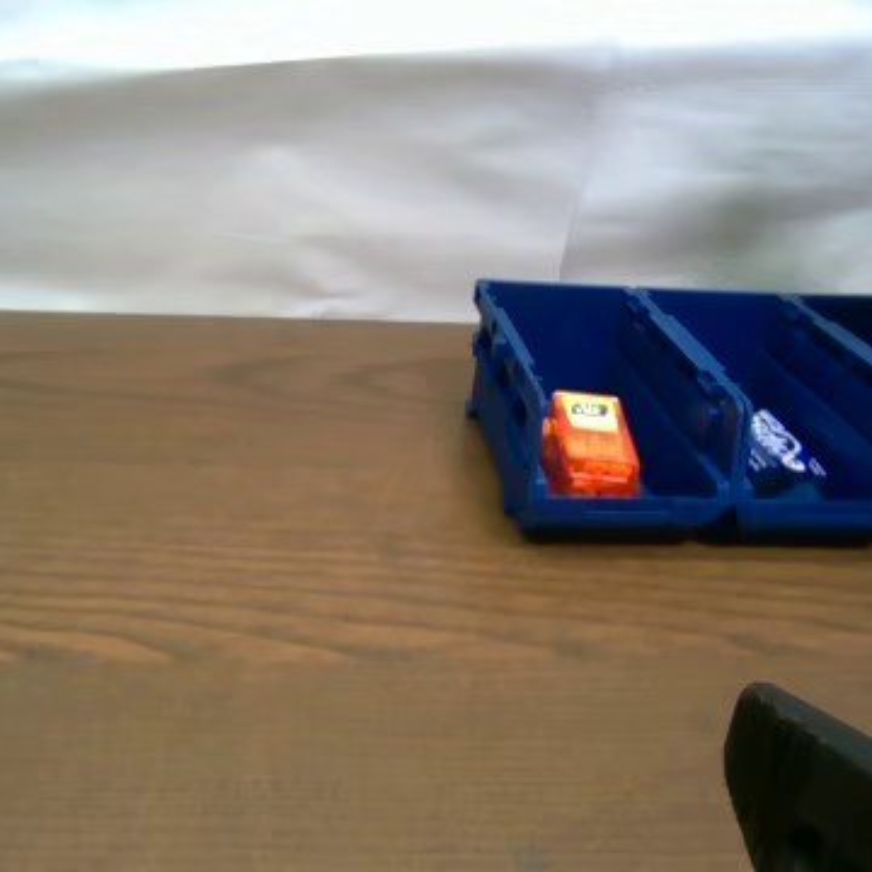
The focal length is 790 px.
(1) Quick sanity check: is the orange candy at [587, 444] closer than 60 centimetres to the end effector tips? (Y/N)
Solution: Y
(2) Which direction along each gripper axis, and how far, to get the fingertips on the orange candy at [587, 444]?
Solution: 10.9 centimetres right, then 10.5 centimetres down, then 28.7 centimetres forward
